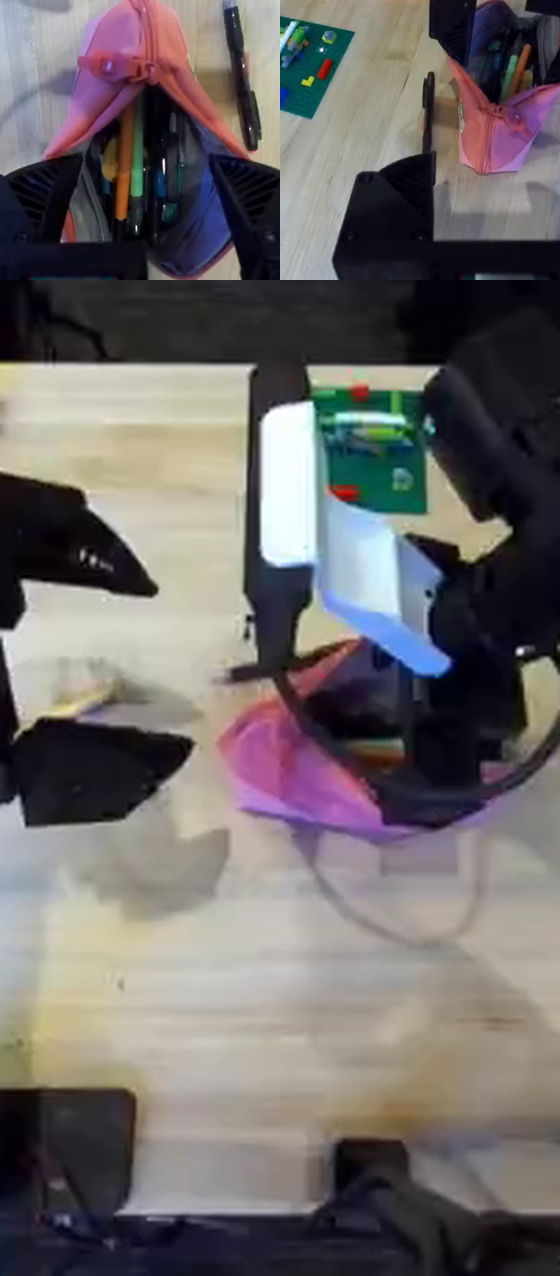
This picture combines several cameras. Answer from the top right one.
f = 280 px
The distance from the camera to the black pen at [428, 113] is 40 cm.
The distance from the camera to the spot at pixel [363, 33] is 47 cm.
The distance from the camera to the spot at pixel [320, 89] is 45 cm.
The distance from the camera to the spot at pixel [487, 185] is 35 cm.
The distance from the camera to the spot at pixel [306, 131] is 43 cm.
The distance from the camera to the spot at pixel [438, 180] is 37 cm.
